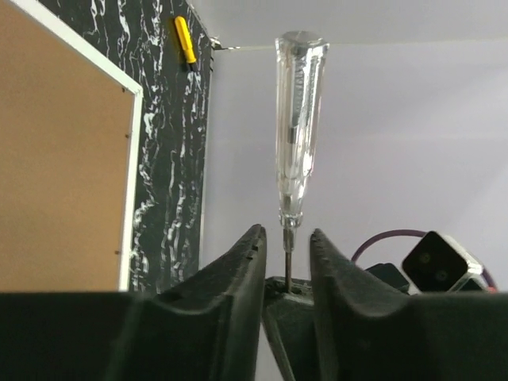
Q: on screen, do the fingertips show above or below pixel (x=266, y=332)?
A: Above.
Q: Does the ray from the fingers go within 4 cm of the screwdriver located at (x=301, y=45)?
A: No.
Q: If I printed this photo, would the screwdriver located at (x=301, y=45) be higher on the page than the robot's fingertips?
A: Yes.
